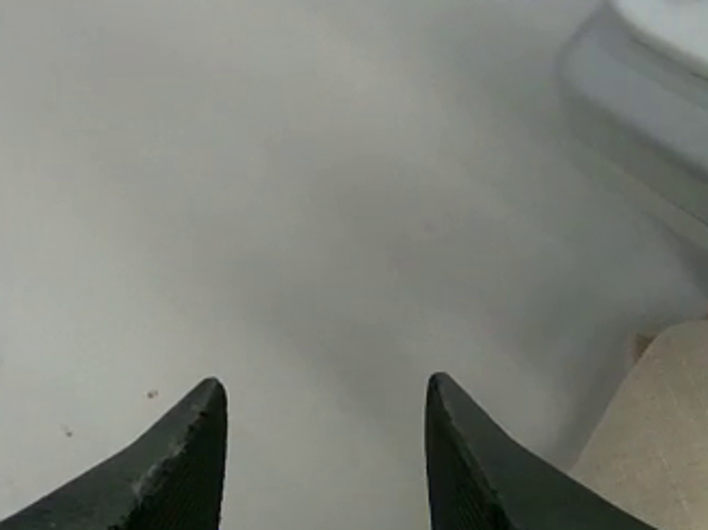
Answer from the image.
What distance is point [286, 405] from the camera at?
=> about 26.9 centimeters
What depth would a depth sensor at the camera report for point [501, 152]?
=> about 29.8 centimeters
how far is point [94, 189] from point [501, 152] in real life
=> about 14.5 centimeters
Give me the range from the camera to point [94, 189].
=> about 30.2 centimeters
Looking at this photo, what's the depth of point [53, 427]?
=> about 27.1 centimeters
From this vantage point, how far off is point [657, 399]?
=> about 23.0 centimeters
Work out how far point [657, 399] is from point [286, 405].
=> about 11.1 centimeters
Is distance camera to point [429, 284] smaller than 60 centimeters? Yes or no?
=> yes
